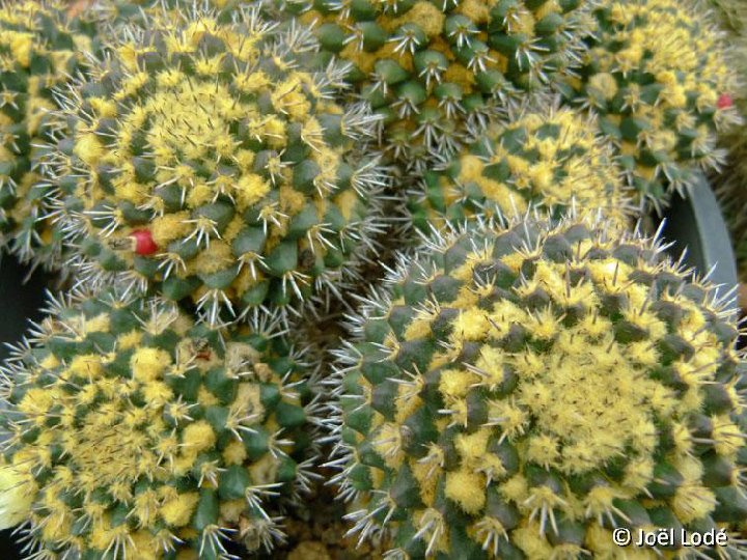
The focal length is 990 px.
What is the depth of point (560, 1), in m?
0.285
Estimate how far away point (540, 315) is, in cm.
21.0
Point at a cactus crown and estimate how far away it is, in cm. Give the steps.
Pixel: (219, 166)
Edges: (70, 98), (368, 234)
Size in the image = sqrt((368 - 70)^2 + (234 - 98)^2) = 328 px
Physical size ≈ 8.1 cm
Depth = focal length * physical size / size in the image = 990 * 8.1 / 328 = 24.4 cm
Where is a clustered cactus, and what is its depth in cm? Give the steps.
Pixel: (538, 397)
Edges: (339, 419), (738, 379)
Size in the image = sqrt((738 - 339)^2 + (419 - 379)^2) = 401 px
Physical size ≈ 8.4 cm
Depth = focal length * physical size / size in the image = 990 * 8.4 / 401 = 20.7 cm
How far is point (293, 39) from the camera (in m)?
0.268
